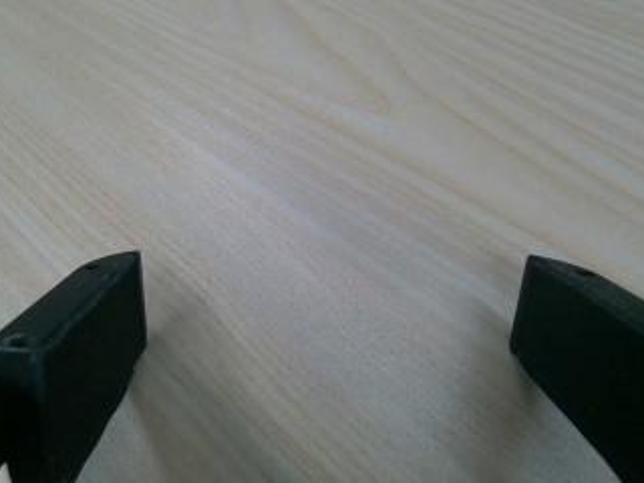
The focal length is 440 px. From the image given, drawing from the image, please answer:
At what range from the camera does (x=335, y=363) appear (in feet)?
0.33

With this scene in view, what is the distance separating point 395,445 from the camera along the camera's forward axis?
3.65 inches

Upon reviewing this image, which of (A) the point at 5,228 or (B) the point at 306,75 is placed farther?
(B) the point at 306,75

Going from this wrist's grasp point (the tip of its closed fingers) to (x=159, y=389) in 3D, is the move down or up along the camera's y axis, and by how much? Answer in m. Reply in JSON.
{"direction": "down", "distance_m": 0.026}

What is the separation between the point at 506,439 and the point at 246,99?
0.375ft

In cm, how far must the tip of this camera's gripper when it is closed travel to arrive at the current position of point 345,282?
0.8

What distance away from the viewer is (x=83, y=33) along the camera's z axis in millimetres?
147

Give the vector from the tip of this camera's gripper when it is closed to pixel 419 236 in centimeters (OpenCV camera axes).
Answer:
(2.6, -0.8, 0.5)

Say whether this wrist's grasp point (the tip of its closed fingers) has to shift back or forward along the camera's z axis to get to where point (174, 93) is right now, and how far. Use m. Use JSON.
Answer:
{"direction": "forward", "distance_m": 0.023}

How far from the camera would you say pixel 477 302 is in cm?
11.0

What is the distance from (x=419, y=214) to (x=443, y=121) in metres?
0.04

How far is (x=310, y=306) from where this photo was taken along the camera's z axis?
0.11m

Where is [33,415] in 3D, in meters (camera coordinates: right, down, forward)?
(-0.035, 0.021, 0.050)

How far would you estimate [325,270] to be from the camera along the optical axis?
0.362 ft

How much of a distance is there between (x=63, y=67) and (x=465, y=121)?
0.433 feet

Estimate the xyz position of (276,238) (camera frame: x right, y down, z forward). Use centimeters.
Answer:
(-1.2, -0.1, 11.4)

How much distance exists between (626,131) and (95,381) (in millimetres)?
157

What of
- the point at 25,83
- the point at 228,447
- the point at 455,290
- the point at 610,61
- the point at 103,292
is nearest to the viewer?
the point at 103,292

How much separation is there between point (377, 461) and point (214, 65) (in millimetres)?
126

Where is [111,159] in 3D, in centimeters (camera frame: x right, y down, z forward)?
(-6.1, -2.4, 12.2)

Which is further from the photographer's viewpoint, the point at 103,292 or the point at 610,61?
the point at 610,61

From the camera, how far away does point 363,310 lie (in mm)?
106

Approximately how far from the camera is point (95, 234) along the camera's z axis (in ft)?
0.36

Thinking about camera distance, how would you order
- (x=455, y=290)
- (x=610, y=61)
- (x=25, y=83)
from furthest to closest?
(x=610, y=61)
(x=25, y=83)
(x=455, y=290)

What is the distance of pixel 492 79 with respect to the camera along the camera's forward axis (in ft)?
0.48

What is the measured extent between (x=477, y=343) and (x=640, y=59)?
122 mm

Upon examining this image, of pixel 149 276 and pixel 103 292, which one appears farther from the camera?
pixel 149 276
